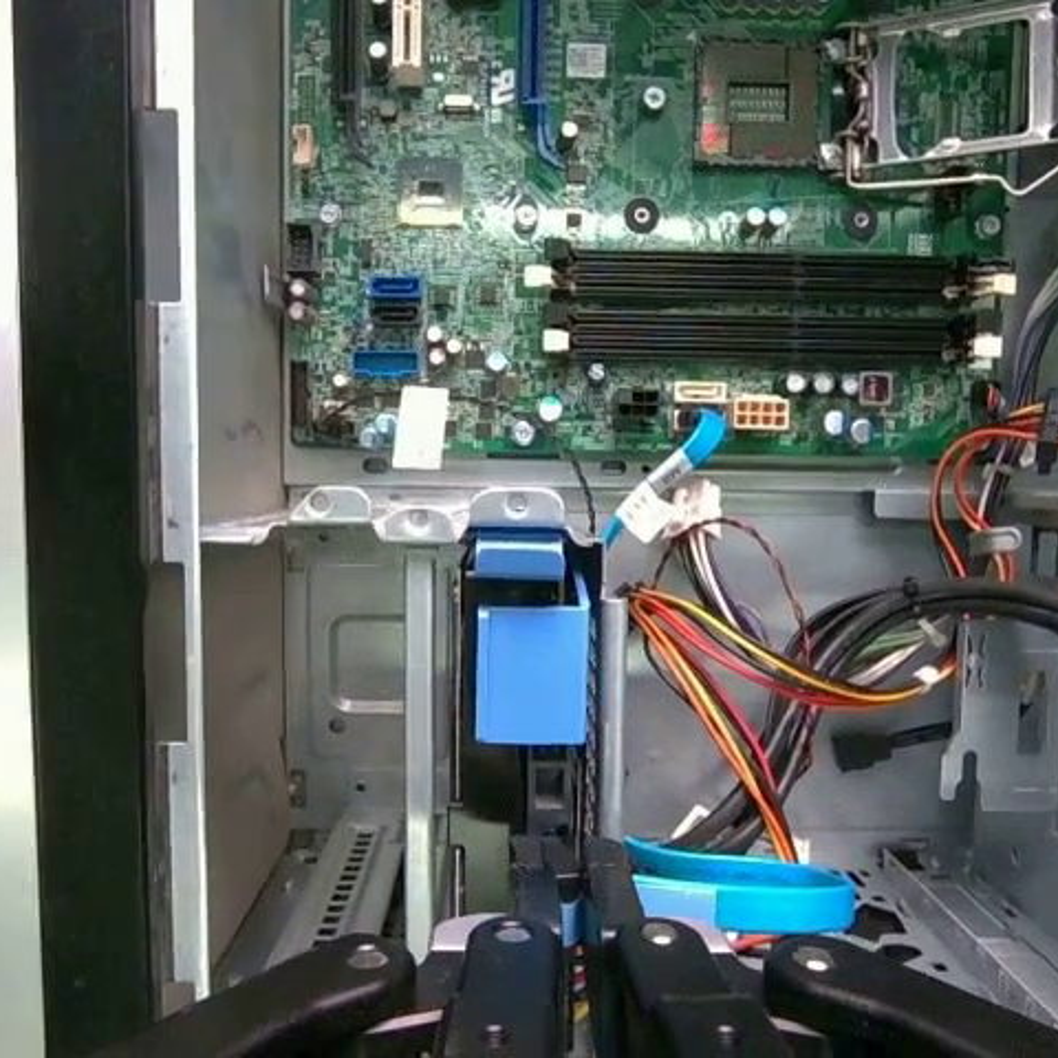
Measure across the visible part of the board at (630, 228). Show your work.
Actual span: about 23.8 cm
Opposite edges: (289, 227), (1001, 231)
Span in the image = sqrt((1001 - 289)^2 + (231 - 227)^2) = 712 px
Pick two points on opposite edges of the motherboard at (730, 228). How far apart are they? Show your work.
Actual span: about 24.0 cm
Opposite edges: (286, 223), (1002, 232)
Span in the image = sqrt((1002 - 286)^2 + (232 - 223)^2) = 716 px
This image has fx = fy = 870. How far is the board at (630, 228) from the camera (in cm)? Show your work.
Depth = focal length * actual span / span in the image = 870 * 23.8 / 712 = 29.1 cm
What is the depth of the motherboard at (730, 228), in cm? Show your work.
Depth = focal length * actual span / span in the image = 870 * 24.0 / 716 = 29.2 cm
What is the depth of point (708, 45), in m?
0.29
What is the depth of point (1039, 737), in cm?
26.5
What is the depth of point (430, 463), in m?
0.23
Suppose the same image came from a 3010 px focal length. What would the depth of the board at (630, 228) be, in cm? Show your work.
Depth = focal length * actual span / span in the image = 3010 * 23.8 / 712 = 100.6 cm
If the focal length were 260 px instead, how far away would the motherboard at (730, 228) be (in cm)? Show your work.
Depth = focal length * actual span / span in the image = 260 * 24.0 / 716 = 8.7 cm
